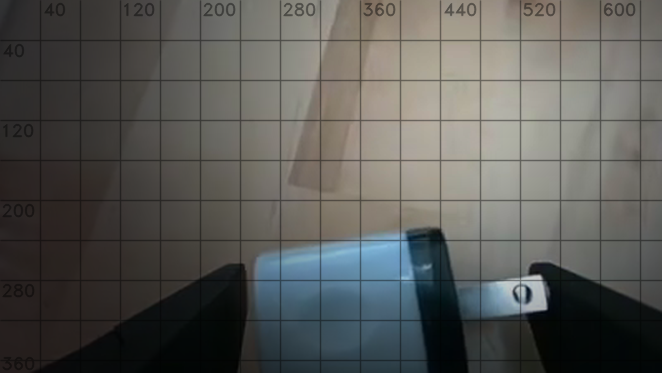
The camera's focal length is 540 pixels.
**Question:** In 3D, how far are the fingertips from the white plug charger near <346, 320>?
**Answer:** 2.3 cm

